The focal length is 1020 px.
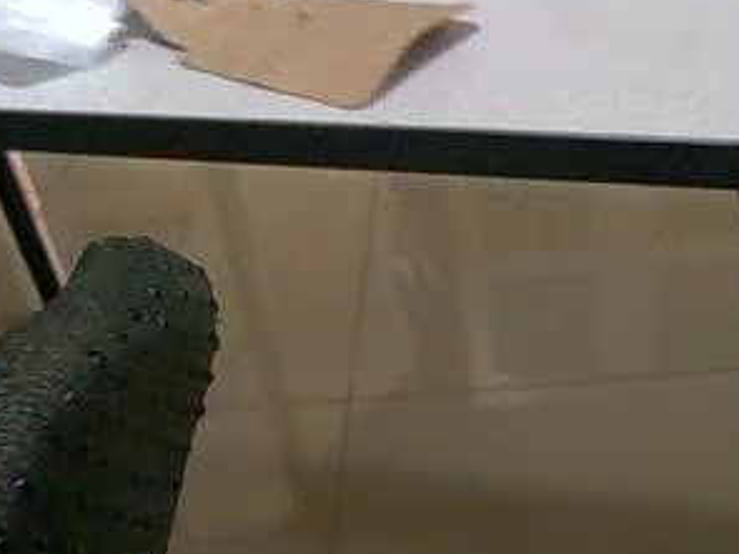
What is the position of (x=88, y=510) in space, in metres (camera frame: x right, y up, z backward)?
(-0.019, -0.016, -0.074)

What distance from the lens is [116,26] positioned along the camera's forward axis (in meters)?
0.341

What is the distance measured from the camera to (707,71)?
272 mm

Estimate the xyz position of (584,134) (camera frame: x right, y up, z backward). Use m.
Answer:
(0.055, 0.037, -0.253)

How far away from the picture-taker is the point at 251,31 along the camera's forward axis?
1.089 feet

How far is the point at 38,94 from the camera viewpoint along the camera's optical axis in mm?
318

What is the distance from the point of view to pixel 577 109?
264mm

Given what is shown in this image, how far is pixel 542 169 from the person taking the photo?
0.855 feet

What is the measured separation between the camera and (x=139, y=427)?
0.083 m

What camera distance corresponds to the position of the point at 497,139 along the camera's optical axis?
26.1cm

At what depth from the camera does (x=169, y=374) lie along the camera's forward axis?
8.9 cm
